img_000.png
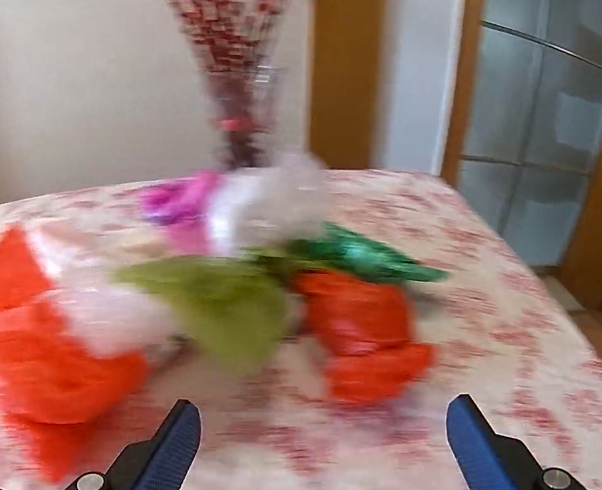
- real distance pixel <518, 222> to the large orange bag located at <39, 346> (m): 1.74
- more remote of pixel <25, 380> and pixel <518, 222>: pixel <518, 222>
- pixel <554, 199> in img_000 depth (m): 1.46
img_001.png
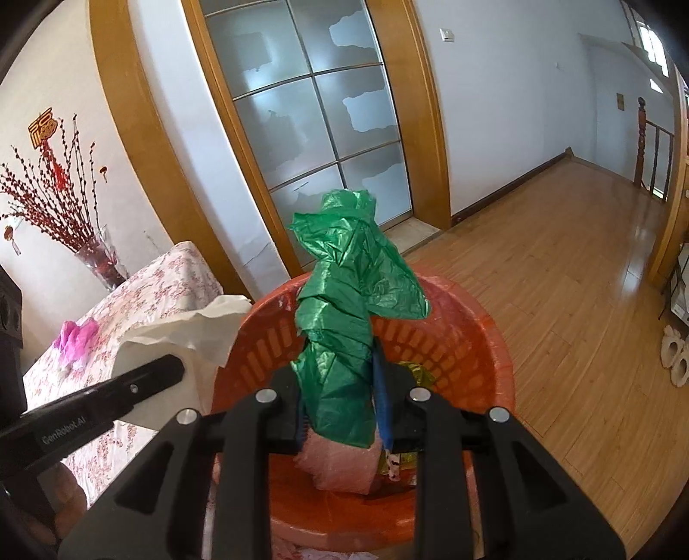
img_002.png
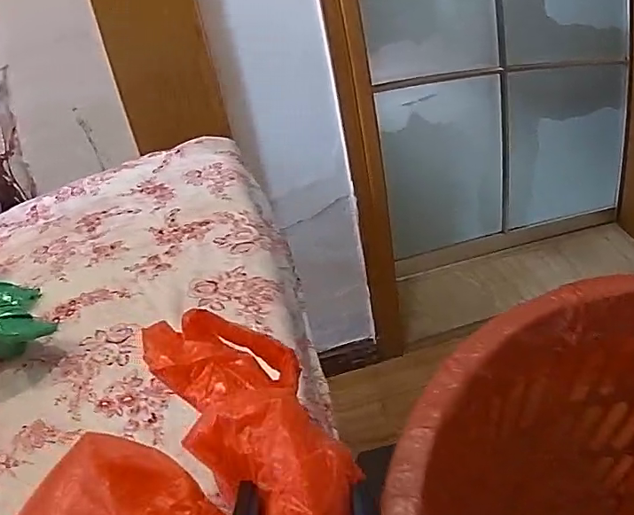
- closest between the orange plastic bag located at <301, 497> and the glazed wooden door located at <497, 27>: orange plastic bag
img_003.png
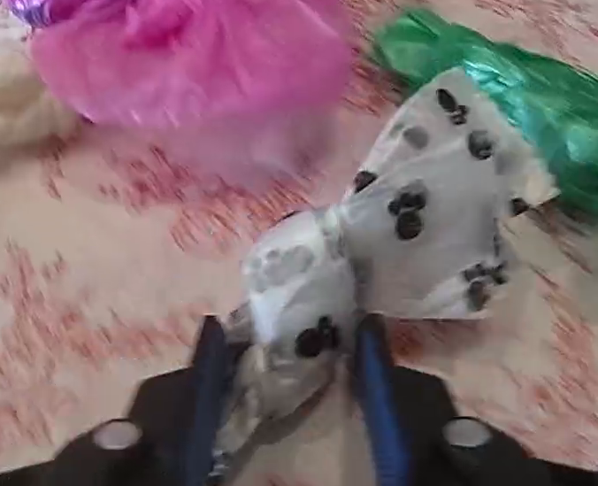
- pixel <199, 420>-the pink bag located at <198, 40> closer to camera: pixel <199, 420>
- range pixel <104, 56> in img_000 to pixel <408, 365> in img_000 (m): 0.93
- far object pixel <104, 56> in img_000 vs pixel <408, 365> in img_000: pixel <104, 56> in img_000
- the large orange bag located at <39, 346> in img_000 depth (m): 0.16
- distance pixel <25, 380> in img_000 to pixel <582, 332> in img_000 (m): 1.83
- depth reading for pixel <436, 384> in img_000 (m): 0.22
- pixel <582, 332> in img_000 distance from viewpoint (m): 1.33
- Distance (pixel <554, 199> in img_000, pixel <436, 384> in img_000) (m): 1.65
